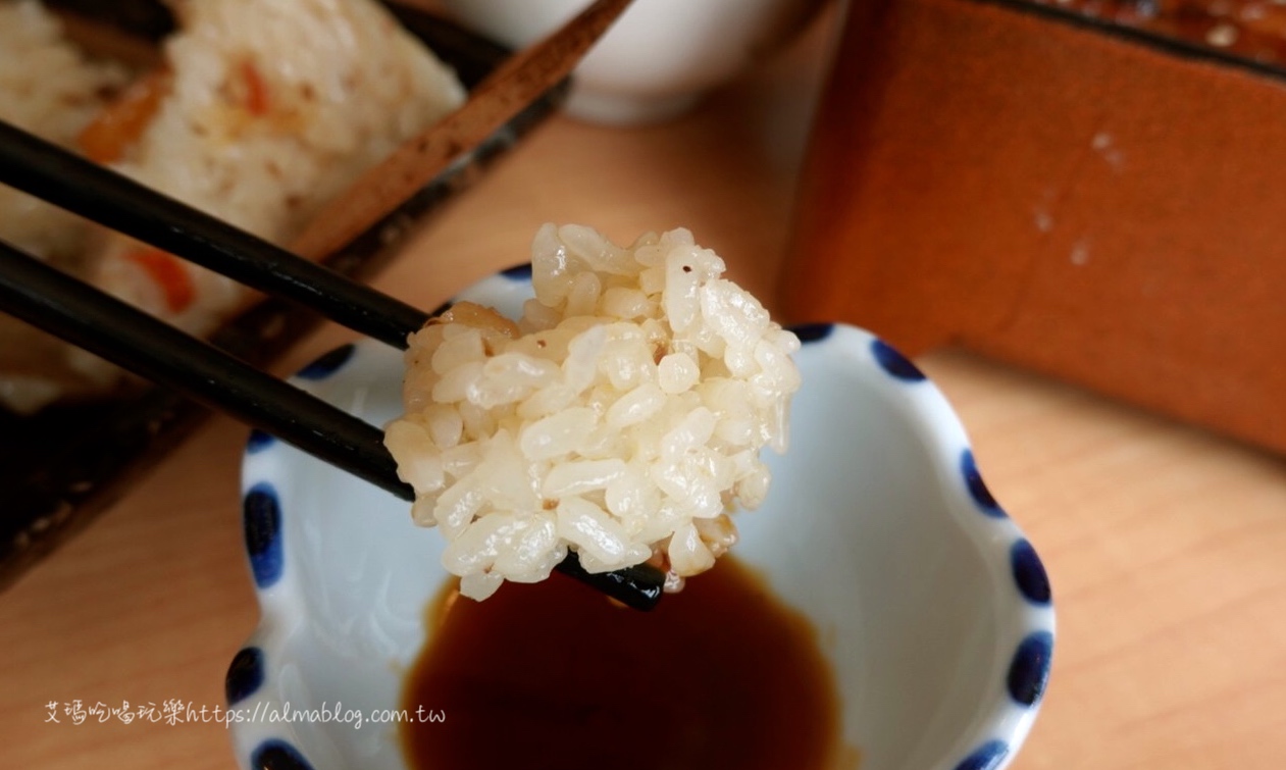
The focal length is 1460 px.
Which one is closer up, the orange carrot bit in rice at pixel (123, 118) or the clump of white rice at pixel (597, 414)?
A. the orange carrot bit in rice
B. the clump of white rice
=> B. the clump of white rice
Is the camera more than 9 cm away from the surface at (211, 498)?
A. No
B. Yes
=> B. Yes
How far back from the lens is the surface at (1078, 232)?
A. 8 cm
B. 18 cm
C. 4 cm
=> B. 18 cm
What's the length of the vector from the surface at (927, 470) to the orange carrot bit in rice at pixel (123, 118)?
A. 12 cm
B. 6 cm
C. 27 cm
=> A. 12 cm
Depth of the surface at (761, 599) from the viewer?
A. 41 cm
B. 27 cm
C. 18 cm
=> C. 18 cm
